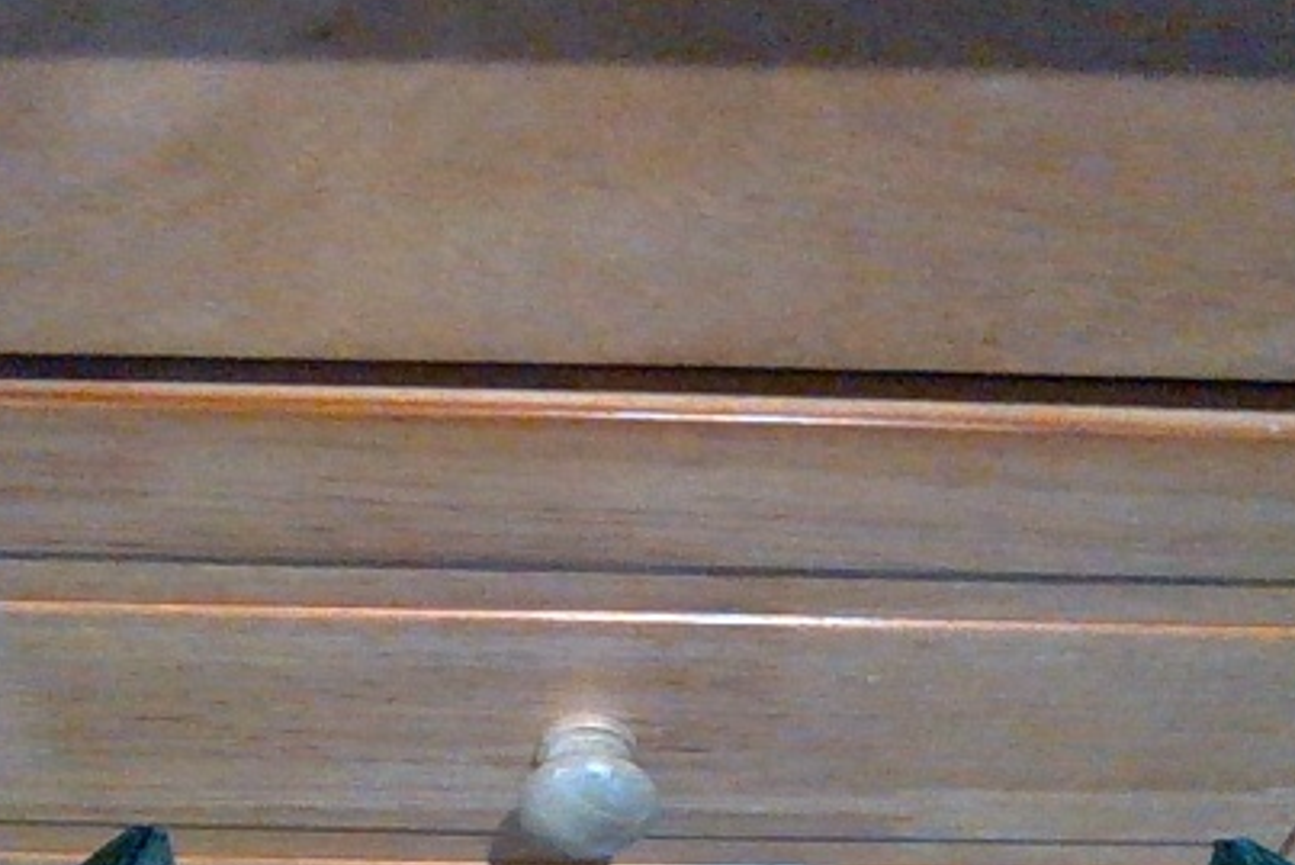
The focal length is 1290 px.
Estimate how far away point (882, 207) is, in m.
0.172
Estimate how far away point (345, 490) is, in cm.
20.0
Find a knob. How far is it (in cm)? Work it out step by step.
Pixel: (589, 786)
Opposite edges: (551, 728), (611, 856)
Size in pixels = sqrt((611 - 551)**2 + (856 - 728)**2) = 141 px
Physical size ~ 2.6 cm
Depth = focal length * physical size / size in pixels = 1290 * 2.6 / 141 = 23.8 cm
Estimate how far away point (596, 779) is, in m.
0.227
